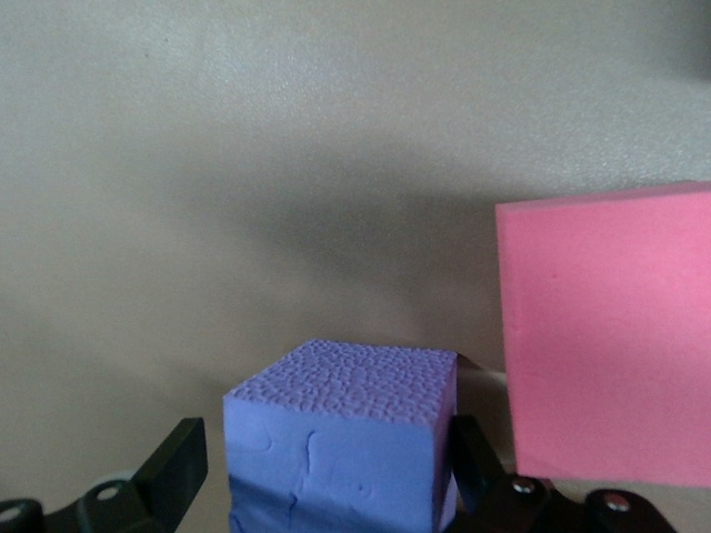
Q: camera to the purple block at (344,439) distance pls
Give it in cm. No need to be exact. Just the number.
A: 11
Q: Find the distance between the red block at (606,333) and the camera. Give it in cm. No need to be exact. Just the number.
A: 9
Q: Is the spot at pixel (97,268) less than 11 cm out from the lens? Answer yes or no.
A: No
